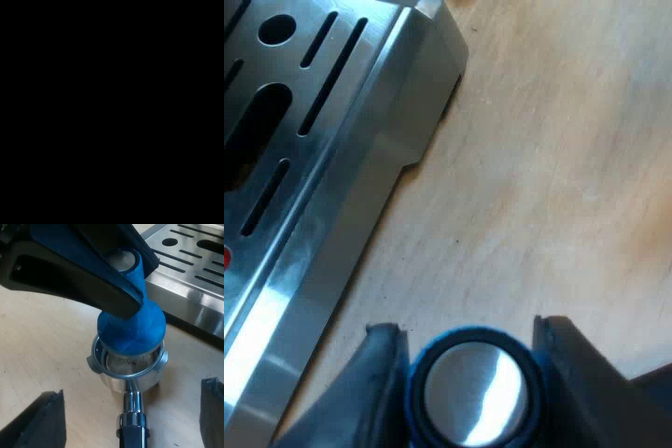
Input: Tell me how much more distant the surface at [217, 288] is than the surface at [75, 229]. [m] Number only.
Output: 0.140
Input: Tell me the distance from the viewpoint to the holder located at [135, 382]. [m] Number only.
Output: 0.231
Input: What's the distance from my viewpoint to the surface at [145, 370], in m? Number only.
Output: 0.228
Input: Estimate depth: the surface at [34, 322]. [m] Number only.
Output: 0.379
Input: How much farther from the camera is the surface at [39, 366] than the surface at [54, 249], in m? Number only.
Output: 0.191
Input: The surface at [53, 398] is less than 0.16 metres from camera, true? Return a boolean.
Output: true
